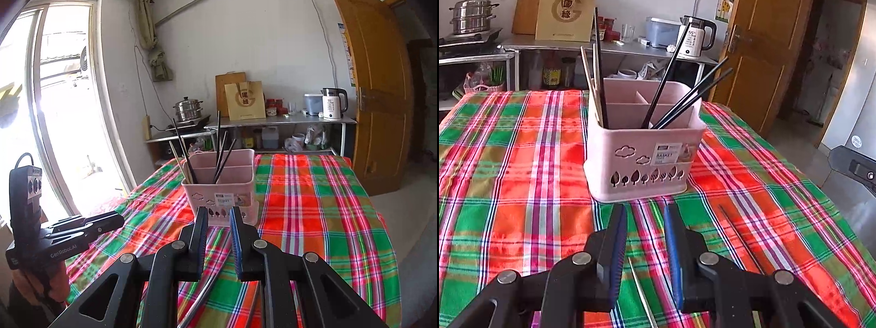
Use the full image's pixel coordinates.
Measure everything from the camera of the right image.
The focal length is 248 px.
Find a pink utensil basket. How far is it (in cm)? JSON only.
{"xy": [645, 149], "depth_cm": 30.2}
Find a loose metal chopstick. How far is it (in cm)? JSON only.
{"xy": [651, 320], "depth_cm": 19.2}
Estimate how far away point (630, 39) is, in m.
1.464
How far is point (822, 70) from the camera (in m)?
2.955
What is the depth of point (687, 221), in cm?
31.8
